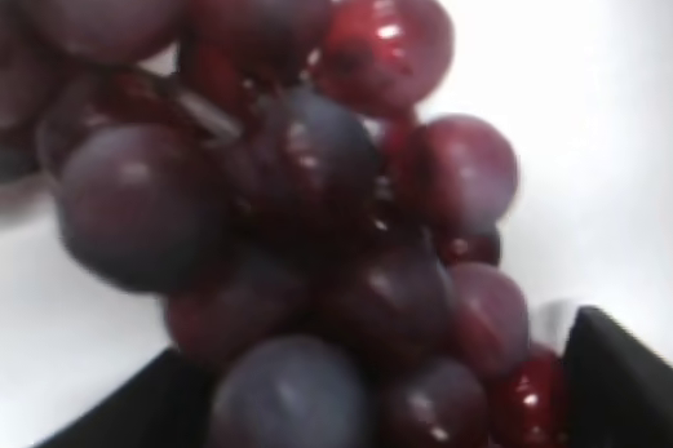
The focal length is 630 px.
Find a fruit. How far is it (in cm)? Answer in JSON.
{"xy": [289, 435], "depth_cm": 7.7}
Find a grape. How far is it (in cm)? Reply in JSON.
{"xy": [386, 50], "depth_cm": 9.4}
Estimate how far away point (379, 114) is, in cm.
9.9
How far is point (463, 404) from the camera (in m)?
0.09
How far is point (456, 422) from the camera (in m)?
0.09
